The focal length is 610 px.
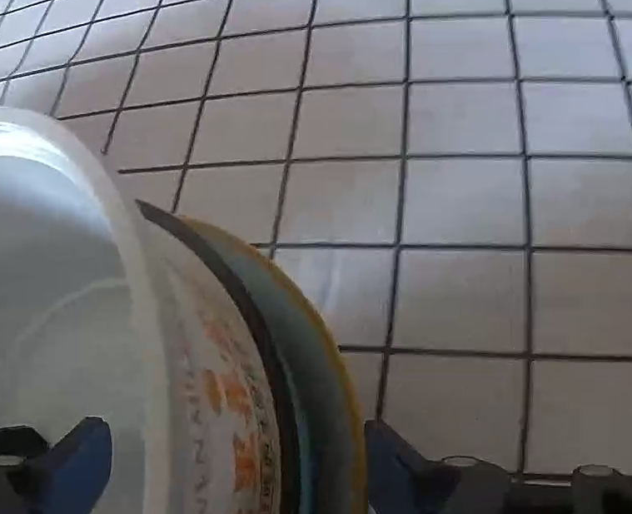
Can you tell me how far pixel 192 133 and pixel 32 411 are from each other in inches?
6.40

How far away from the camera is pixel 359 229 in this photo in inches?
9.03

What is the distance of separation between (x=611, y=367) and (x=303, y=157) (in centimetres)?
14.4

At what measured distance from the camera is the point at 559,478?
172 millimetres

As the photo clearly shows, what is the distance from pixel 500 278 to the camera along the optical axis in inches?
8.20

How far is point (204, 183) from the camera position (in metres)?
0.26

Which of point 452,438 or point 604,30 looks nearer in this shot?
point 452,438

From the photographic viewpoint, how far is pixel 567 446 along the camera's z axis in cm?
17.6

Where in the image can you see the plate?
[326,415]

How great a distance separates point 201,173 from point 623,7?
21.1 cm

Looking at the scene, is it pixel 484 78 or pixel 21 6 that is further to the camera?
pixel 21 6

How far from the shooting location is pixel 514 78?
24.5 cm

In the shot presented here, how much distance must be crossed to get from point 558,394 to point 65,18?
352 millimetres

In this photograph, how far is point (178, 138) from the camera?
276 mm

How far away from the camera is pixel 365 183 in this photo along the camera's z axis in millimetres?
238

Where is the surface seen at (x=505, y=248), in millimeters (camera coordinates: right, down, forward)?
(67, -3, 213)

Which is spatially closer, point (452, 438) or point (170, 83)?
point (452, 438)

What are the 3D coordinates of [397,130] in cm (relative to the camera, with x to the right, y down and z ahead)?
(3.4, -5.1, 24.7)
